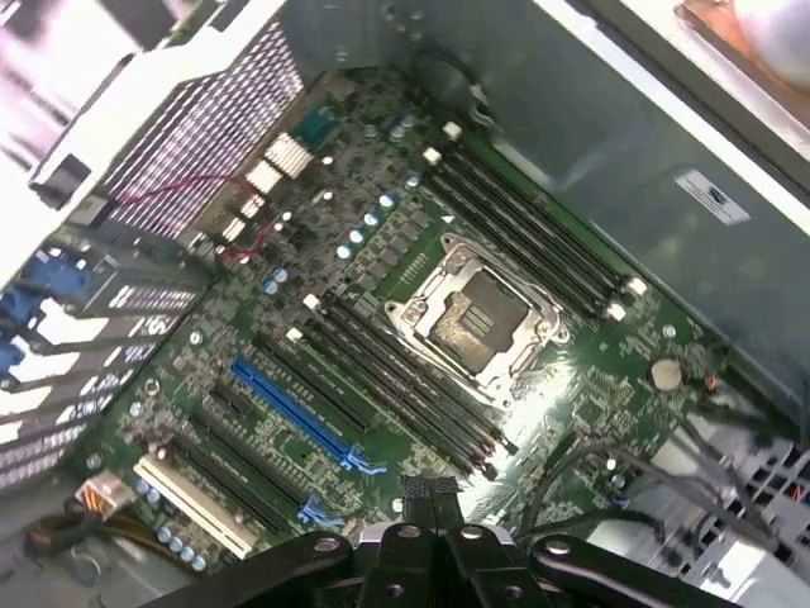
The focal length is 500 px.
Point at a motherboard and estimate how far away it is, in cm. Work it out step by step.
Location: (409, 316)
Edges: (198, 234), (523, 504)
Size in the image = sqrt((523 - 198)**2 + (504 - 234)**2) = 423 px
Real size ~ 26.0 cm
Distance = focal length * real size / size in the image = 500 * 26.0 / 423 = 30.7 cm
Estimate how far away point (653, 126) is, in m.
0.191
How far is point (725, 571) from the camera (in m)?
0.239
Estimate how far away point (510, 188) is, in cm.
31.8
